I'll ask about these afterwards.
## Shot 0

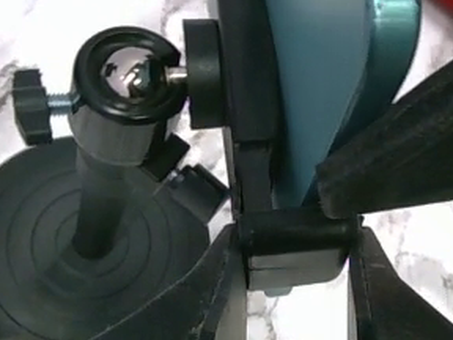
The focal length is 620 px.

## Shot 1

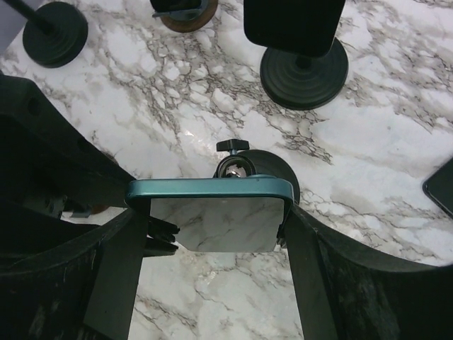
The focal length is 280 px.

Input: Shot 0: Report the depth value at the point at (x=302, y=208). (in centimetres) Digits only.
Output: 12.4
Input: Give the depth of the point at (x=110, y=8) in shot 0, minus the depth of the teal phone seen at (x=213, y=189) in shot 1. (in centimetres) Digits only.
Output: 24.6
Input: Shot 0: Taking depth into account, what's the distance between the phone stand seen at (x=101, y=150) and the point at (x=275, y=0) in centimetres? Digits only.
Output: 5.8
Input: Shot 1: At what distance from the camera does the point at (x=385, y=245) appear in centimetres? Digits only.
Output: 31.8
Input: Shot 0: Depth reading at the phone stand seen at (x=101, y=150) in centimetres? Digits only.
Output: 15.8
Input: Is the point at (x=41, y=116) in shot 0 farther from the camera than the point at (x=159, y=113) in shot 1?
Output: No
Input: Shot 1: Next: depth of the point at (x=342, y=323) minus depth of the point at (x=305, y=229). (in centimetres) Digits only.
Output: -3.2
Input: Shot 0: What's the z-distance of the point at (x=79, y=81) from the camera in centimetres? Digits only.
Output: 14.5
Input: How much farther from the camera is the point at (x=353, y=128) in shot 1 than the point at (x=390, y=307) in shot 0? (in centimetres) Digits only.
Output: 25.4
